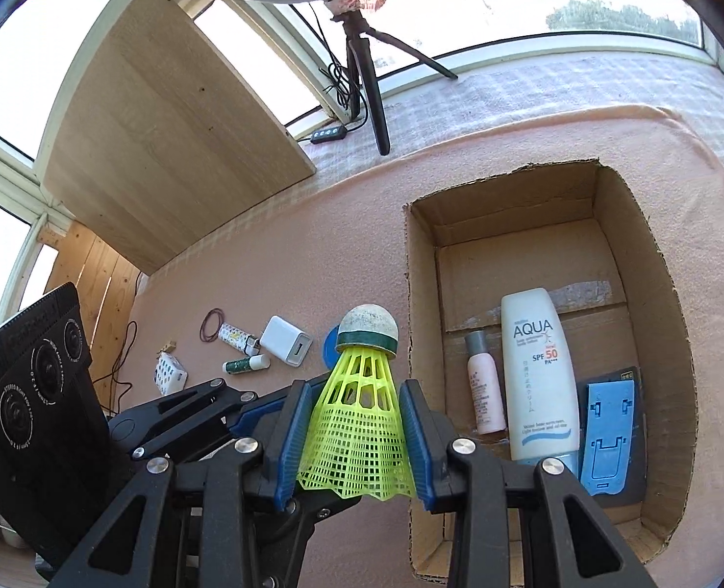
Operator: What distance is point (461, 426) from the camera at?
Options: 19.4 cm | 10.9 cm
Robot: 19.4 cm
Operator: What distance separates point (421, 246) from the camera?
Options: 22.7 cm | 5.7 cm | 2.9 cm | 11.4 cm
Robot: 22.7 cm
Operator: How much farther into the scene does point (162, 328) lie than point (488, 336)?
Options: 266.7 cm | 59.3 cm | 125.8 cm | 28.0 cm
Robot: 28.0 cm
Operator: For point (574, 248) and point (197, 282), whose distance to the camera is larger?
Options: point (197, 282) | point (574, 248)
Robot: point (197, 282)
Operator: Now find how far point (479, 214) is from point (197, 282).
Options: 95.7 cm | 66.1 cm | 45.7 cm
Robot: 45.7 cm
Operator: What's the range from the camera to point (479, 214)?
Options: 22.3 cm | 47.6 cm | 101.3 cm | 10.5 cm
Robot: 22.3 cm
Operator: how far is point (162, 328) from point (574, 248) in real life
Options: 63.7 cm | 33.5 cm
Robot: 63.7 cm
